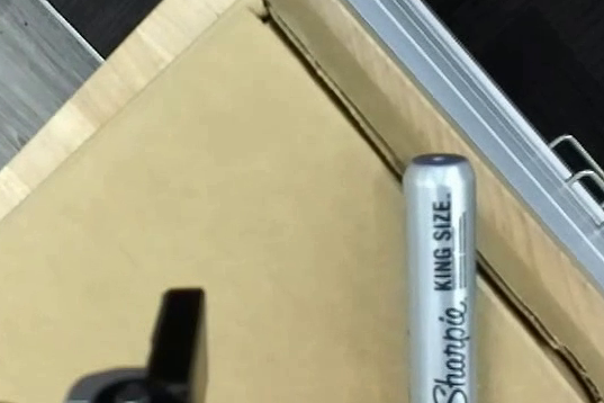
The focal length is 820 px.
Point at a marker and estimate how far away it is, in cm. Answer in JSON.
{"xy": [438, 184], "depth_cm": 23.4}
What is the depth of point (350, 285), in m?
0.266
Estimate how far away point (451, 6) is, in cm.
112.5
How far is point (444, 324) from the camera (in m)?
0.248
